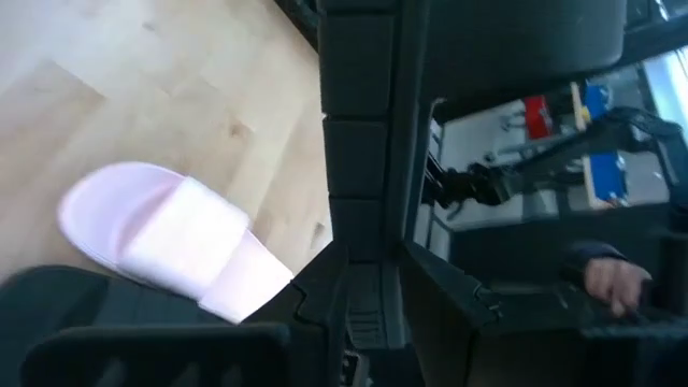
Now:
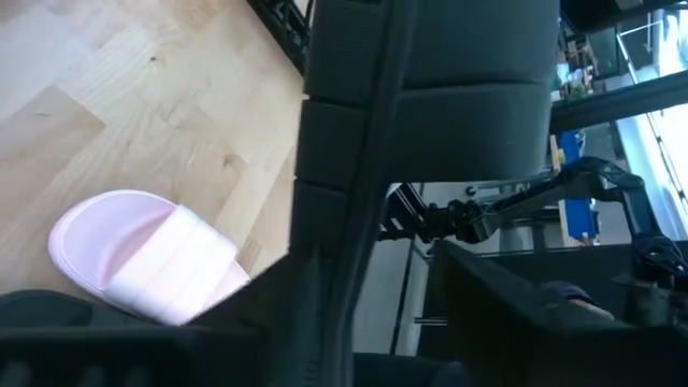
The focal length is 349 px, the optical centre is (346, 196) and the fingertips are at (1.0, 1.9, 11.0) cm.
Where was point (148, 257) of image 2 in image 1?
[159, 229]
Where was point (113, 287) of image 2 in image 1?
[127, 260]
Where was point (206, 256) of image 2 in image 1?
[218, 227]
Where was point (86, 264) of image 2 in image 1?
[98, 239]
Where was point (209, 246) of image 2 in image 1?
[220, 217]
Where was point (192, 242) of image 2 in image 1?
[203, 213]
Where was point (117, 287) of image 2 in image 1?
[131, 260]
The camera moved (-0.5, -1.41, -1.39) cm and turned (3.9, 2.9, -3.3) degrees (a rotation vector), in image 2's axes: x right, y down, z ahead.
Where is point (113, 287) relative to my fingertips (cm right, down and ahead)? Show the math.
In image 1: (127, 260)
Lens distortion: small
Corrected for the turn = (127, 260) rotated by (-3.9, -2.9, 3.3) degrees = (94, 274)
Parallax in x = 94 − 113 = -19 px
Pixels from centre = 94 − 346 = -252 px
Depth = (focal length × move right − pixels from centre × move ahead) ÷ parallax = (349 × (-0.5) − (-252) × (-1.39)) ÷ (-19) = (-174.5 − 350.28) ÷ (-19) = -524.78 ÷ (-19) = 27.6 cm
Right of the camera ≈ -18.7 cm
Down from the camera ≈ 7.3 cm
Offset = (right, down, depth) − fingertips = (-18.7, 7.3, 27.6) − (1.0, 1.9, 11.0) = (-19.7, 5.4, 16.6) cm
Between the fingers? no
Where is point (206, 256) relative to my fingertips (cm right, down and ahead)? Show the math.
In image 1: (218, 227)
Lens distortion: small
Corrected for the turn = (218, 227) rotated by (-3.9, -2.9, 3.3) degrees = (194, 244)
Parallax in x = 194 − 206 = -12 px
Pixels from centre = 194 − 346 = -152 px
Depth = (focal length × move right − pixels from centre × move ahead) ÷ parallax = (349 × (-0.5) − (-152) × (-1.39)) ÷ (-12) = (-174.5 − 211.28) ÷ (-12) = -385.78 ÷ (-12) = 32.1 cm
Right of the camera = (x − centre x) × depth ÷ focal length = (206 − 346) × 32.1 ÷ 349 = -12.9 cm
Down from the camera = (y − centre y) × depth ÷ focal length = (256 − 196) × 32.1 ÷ 349 = 5.5 cm
Offset = (right, down, depth) − fingertips = (-12.9, 5.5, 32.1) − (1.0, 1.9, 11.0) = (-13.9, 3.6, 21.1) cm
Between the fingers? no
